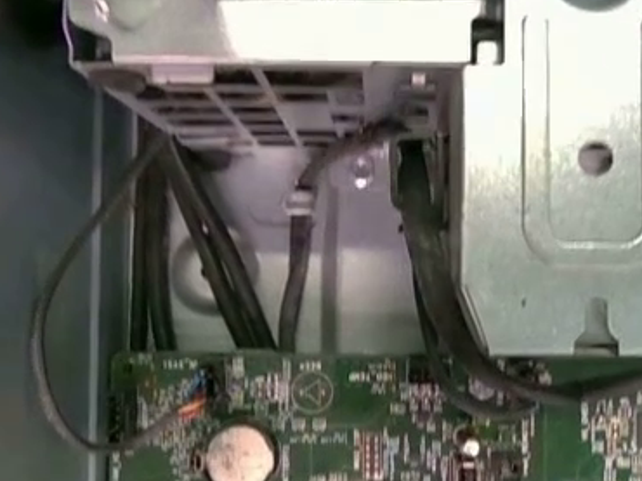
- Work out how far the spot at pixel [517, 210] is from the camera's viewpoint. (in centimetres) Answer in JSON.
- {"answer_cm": 12.2}
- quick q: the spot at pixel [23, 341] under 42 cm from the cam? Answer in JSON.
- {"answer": true}
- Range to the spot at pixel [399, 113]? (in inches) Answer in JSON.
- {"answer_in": 6.3}
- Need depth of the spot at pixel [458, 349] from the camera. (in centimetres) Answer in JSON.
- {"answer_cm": 13.8}
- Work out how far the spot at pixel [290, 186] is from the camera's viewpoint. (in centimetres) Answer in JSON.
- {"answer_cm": 22.4}
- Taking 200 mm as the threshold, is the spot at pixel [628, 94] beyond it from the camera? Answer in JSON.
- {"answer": false}
